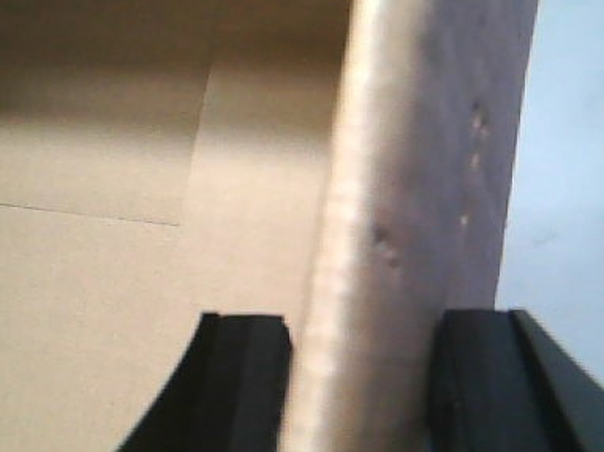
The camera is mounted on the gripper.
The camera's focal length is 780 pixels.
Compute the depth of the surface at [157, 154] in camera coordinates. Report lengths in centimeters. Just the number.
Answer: 35.1
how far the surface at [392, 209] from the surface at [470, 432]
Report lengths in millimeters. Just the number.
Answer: 26
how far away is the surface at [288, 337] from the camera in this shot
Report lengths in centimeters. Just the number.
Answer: 10.7
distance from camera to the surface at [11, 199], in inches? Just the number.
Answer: 14.9
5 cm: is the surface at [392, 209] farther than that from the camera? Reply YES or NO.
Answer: YES
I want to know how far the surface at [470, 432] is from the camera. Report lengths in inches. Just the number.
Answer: 3.4
